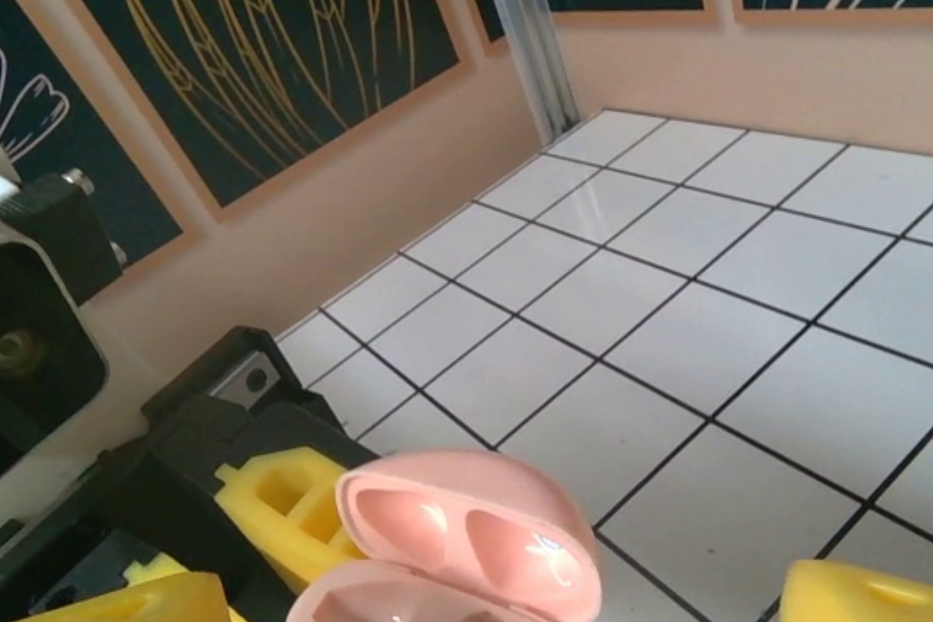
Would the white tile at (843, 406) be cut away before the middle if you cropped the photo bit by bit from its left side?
no
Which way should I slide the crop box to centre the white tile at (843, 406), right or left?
right
